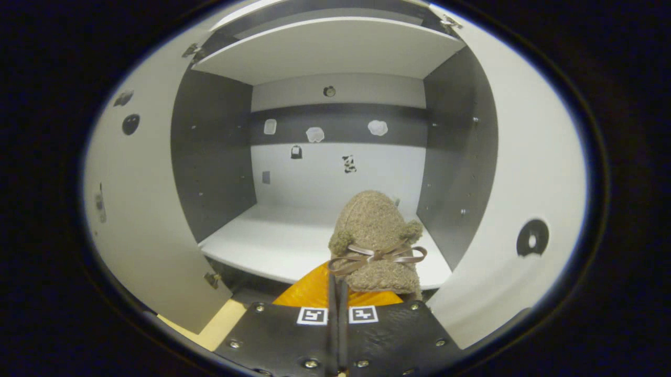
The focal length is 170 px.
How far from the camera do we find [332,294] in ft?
0.28

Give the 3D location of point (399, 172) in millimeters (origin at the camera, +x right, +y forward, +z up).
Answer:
(157, 398, 55)

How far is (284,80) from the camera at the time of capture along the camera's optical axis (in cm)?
35.2

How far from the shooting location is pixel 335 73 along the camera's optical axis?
1.094ft

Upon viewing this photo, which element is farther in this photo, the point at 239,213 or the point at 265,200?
the point at 265,200

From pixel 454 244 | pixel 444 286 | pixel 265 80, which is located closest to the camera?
pixel 444 286

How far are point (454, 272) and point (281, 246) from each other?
0.30 m

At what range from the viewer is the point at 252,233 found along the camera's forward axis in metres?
0.33

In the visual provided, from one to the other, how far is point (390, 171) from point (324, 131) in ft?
0.65

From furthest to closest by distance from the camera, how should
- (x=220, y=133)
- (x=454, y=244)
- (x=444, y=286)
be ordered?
(x=220, y=133)
(x=454, y=244)
(x=444, y=286)

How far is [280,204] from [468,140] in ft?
1.57

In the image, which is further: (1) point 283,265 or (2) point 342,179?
(2) point 342,179

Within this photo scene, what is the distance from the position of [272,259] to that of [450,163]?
373 millimetres

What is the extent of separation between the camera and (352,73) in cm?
32.8

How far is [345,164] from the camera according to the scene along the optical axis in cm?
41.0

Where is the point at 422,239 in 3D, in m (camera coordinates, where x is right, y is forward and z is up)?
(0.180, 0.312, -0.114)

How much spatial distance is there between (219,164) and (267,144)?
0.15m

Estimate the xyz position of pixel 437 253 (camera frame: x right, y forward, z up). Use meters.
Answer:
(0.190, 0.257, -0.131)

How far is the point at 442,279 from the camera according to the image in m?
0.19

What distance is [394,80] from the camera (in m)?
0.32

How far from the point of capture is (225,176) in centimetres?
34.2

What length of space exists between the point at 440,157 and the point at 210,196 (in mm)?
499

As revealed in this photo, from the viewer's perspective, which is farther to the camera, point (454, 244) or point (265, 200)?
point (265, 200)
